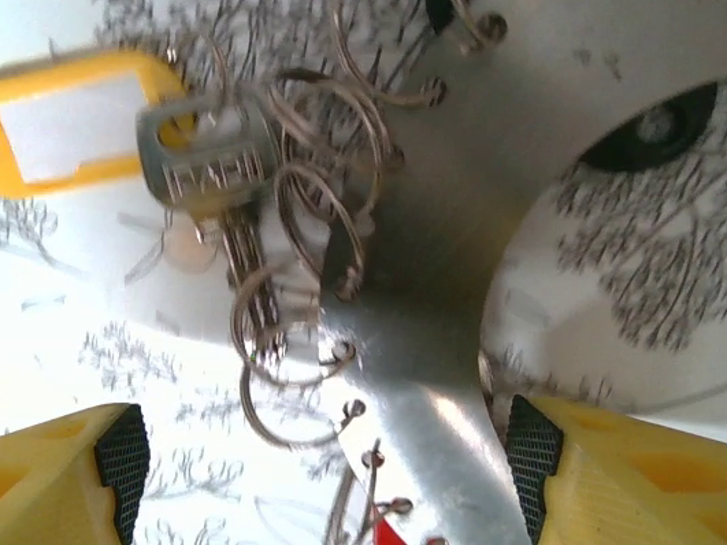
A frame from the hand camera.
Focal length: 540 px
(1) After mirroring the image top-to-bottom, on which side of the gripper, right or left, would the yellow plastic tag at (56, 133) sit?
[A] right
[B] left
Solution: [B] left
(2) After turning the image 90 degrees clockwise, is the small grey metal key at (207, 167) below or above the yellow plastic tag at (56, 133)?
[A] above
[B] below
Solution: [B] below
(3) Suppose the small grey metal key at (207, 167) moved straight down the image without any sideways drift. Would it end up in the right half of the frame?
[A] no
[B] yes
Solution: [A] no
